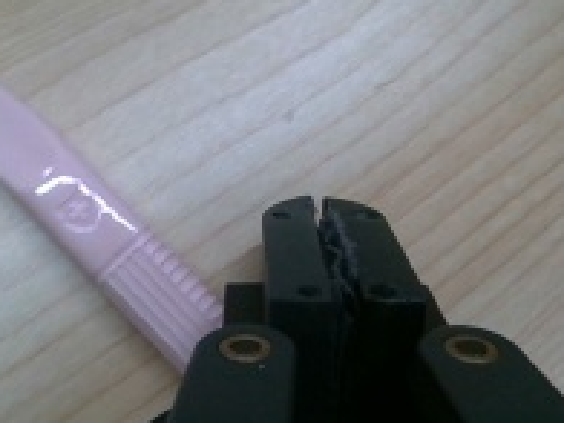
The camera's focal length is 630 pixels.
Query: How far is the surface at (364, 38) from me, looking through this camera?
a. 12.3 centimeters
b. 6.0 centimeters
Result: a
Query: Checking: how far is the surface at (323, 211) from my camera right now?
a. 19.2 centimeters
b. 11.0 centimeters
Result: b
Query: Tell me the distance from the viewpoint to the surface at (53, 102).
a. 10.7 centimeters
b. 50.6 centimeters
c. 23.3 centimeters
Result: a
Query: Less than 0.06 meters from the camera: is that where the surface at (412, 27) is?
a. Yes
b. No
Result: b
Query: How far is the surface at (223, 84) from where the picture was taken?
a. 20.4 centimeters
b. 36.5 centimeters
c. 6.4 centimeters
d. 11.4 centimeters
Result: d
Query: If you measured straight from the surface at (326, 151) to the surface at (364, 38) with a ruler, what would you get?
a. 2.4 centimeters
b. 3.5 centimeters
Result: a
